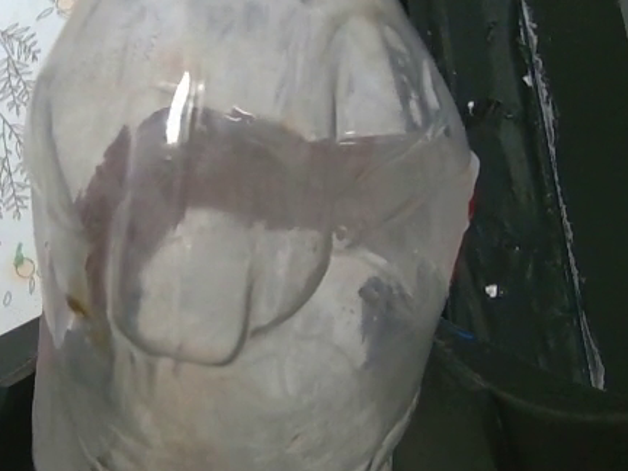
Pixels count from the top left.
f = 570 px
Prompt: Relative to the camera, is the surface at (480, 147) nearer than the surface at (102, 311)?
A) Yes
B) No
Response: B

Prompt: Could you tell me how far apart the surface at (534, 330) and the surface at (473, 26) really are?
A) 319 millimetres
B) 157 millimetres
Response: B

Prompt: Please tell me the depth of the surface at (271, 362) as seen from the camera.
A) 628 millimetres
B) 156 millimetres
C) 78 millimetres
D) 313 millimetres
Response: C

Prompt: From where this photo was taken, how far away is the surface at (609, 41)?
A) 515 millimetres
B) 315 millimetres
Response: B

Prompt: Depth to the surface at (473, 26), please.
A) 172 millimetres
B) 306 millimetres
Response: B

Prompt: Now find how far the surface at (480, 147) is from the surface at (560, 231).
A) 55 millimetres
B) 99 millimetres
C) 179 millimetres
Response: A

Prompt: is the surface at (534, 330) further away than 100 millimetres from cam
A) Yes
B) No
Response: A

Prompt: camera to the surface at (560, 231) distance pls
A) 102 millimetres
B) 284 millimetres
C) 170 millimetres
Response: B

